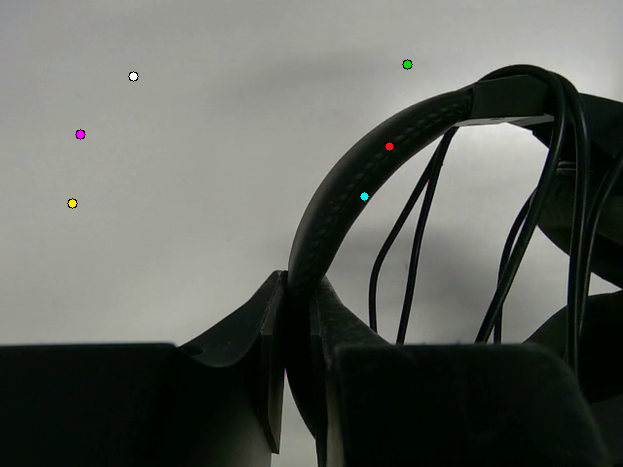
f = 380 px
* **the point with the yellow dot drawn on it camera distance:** 33.5 centimetres
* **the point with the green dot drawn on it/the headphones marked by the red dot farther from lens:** the point with the green dot drawn on it
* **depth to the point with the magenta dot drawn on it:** 33.1 centimetres
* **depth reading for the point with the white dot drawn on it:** 32.2 centimetres
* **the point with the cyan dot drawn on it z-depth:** 11.1 centimetres
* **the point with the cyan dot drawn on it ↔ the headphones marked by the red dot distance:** 1.6 centimetres
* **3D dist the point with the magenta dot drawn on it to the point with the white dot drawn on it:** 7.0 centimetres
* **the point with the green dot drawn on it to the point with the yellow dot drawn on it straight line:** 30.8 centimetres
